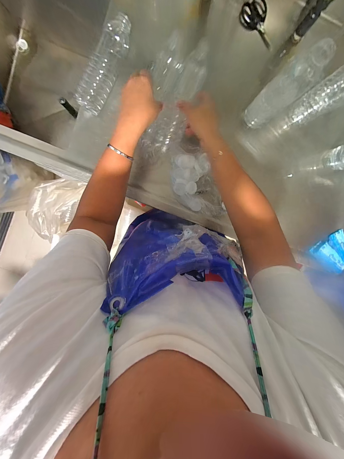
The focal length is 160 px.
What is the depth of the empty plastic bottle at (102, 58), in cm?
38.5
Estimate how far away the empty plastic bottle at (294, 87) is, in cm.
34.1
